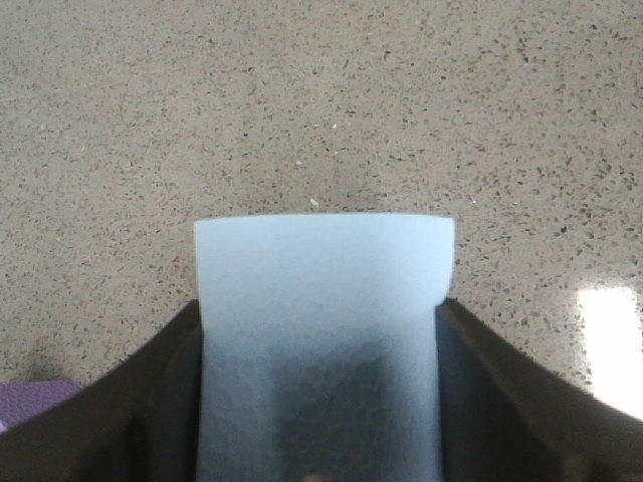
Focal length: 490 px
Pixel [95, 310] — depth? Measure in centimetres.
Pixel [95, 310] is at a depth of 27.1 centimetres.
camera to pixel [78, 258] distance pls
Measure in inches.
The camera is separated from pixel [78, 258] by 11.2 inches.
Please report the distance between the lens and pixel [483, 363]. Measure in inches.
The distance from the camera to pixel [483, 363] is 3.3 inches.
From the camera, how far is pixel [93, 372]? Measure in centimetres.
From the viewpoint of this photo, pixel [93, 372] is 26.1 centimetres away.
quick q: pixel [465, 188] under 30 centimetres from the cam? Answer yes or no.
Yes
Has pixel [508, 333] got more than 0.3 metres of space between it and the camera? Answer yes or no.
No
